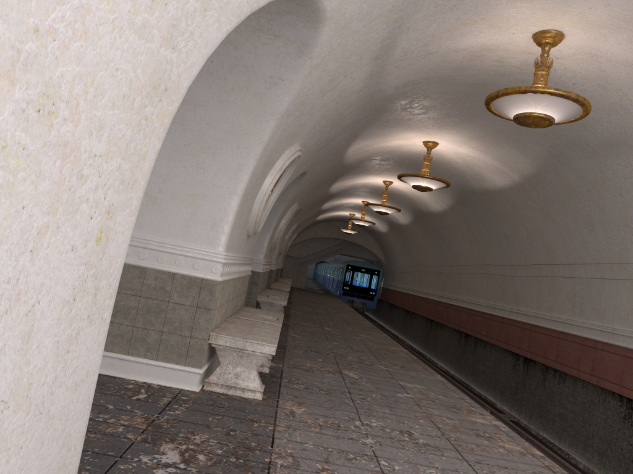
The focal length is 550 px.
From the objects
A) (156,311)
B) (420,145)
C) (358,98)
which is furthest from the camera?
(420,145)

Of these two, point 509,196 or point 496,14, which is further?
point 509,196

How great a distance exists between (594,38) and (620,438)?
5.67 m

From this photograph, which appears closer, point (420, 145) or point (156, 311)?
point (156, 311)

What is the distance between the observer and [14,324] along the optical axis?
1351 mm

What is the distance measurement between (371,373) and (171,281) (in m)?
3.56

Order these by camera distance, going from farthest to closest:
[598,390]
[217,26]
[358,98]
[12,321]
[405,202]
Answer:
[405,202]
[598,390]
[358,98]
[217,26]
[12,321]

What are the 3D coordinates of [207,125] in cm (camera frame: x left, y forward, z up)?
(93, 466, 95)

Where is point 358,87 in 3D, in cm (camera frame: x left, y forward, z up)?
(-47, 613, 167)

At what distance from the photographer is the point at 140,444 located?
3.30 m

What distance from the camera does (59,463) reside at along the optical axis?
1850 mm

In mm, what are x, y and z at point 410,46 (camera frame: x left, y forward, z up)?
(-947, 5510, 1917)

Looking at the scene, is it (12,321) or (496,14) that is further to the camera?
(496,14)

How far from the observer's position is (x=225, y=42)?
4.06 meters

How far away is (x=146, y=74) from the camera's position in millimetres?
1752

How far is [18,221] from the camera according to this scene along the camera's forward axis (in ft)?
4.14

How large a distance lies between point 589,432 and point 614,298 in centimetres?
217

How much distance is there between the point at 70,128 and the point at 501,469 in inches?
158

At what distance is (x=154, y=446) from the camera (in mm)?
3315

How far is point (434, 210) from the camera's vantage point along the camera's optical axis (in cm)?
1593

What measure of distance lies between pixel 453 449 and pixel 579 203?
18.7 feet

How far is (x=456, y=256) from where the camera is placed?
16386mm

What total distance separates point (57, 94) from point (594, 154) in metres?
7.70
